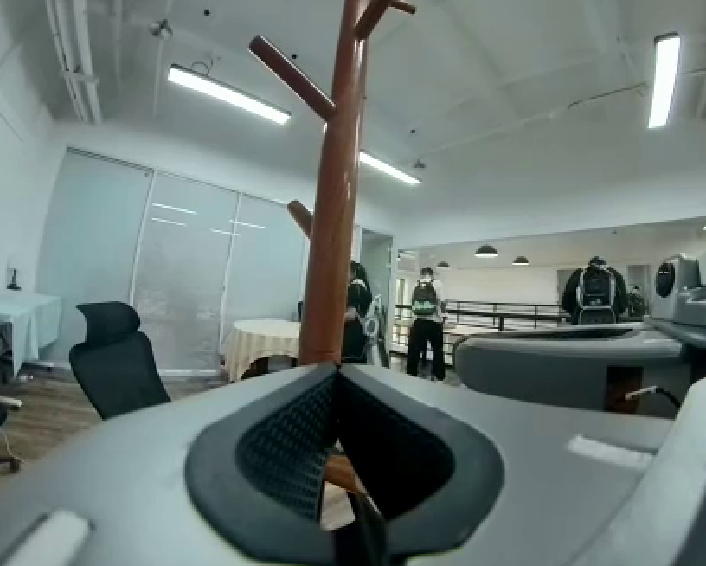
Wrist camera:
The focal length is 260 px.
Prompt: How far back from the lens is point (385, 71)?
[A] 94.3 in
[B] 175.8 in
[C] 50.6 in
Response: A

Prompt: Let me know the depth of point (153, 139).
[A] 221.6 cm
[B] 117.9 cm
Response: A

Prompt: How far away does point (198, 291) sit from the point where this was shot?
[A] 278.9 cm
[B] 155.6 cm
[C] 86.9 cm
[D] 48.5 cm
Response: A

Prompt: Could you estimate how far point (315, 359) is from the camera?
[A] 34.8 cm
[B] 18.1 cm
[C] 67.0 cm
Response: B

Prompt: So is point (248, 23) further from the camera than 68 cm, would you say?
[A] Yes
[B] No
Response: A

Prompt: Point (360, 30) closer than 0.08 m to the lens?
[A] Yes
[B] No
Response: B

